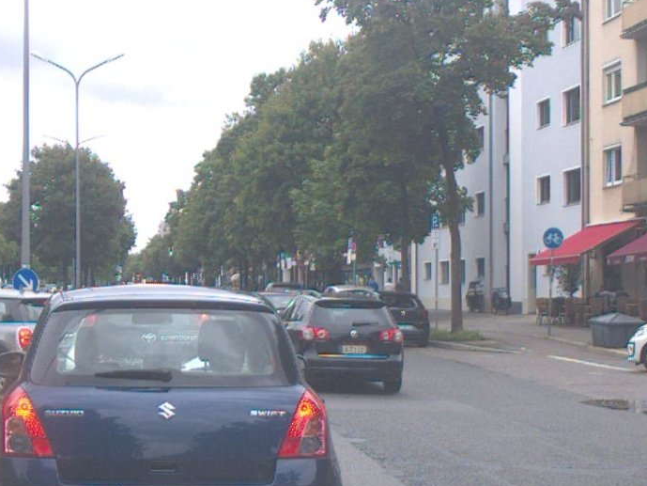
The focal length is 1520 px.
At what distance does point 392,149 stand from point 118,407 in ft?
124

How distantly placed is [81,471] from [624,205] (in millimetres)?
47056

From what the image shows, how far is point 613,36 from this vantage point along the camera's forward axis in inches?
2099

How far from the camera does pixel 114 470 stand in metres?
6.61

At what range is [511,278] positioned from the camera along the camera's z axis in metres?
67.3

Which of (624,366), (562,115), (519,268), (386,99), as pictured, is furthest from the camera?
(519,268)

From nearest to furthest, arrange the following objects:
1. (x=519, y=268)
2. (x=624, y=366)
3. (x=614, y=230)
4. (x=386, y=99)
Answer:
(x=624, y=366), (x=386, y=99), (x=614, y=230), (x=519, y=268)

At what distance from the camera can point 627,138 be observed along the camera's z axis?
5208 centimetres

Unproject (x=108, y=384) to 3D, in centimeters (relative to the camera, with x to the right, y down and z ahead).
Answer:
(-95, 60, 665)

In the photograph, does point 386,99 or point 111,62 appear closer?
point 386,99

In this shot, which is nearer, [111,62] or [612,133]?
[612,133]

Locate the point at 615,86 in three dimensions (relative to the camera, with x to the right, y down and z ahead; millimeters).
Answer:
(10047, -5130, 53827)

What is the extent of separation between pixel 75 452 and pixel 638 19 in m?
45.3

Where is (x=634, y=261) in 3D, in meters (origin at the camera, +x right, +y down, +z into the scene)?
(10.21, 0.60, 51.25)

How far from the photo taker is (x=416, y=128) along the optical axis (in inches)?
1602

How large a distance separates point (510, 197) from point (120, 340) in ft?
202

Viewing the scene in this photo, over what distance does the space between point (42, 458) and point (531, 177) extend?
57668mm

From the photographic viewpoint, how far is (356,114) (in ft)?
138

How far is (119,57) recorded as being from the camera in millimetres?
62890

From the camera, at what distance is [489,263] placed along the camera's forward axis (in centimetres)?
6988

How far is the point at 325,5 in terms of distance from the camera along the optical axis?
42.9m

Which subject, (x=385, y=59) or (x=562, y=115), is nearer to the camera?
(x=385, y=59)

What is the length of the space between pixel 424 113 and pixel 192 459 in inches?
1368
